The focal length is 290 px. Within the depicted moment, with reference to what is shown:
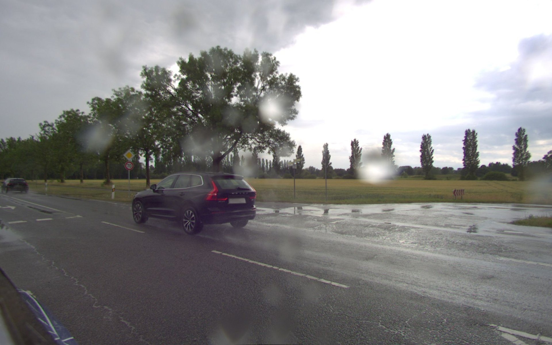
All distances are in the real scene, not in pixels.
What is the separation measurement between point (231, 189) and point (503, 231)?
27.4 ft

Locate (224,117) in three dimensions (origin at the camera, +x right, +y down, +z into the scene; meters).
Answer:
(-3.71, -4.14, 22.66)

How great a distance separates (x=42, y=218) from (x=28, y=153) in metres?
77.6

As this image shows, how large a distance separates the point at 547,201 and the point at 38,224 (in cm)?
3315

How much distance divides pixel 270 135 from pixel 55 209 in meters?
15.5

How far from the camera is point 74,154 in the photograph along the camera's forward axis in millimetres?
38360

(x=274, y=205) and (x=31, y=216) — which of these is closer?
(x=274, y=205)

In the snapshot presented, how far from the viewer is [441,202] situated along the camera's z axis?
22.0 meters

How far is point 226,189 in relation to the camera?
21.8ft

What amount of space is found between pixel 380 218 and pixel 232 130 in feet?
51.7

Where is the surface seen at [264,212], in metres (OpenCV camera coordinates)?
(-0.17, 0.86, 6.27)

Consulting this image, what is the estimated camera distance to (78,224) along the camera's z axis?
905 centimetres

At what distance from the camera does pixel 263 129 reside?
67.8 ft

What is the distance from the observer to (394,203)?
19892 millimetres

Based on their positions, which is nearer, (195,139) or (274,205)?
(274,205)

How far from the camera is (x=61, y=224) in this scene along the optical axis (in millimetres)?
9094

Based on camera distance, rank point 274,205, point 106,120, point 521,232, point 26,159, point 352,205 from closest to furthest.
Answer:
point 274,205
point 521,232
point 352,205
point 106,120
point 26,159

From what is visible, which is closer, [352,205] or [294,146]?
[352,205]

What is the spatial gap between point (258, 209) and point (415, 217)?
8440mm

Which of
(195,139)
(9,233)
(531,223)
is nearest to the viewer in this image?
(9,233)

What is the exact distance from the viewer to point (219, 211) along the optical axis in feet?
22.1

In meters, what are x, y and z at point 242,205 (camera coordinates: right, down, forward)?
(-0.61, 0.71, 6.09)

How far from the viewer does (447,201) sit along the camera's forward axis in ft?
73.1
